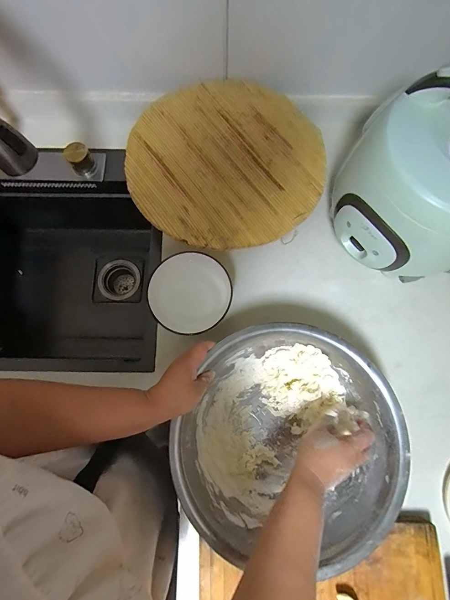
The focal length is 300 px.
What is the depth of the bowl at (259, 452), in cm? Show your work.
Edges: (318, 329), (318, 580)
True size ≈ 38.5 cm
Apparent size = 580 - 329 = 251 px
Depth = focal length · true size / apparent size = 300 · 38.5 / 251 = 46.0 cm
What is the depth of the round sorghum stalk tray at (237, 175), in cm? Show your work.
Edges: (124, 165), (326, 165)
True size ≈ 35.4 cm
Apparent size = 326 - 124 = 202 px
Depth = focal length · true size / apparent size = 300 · 35.4 / 202 = 52.6 cm
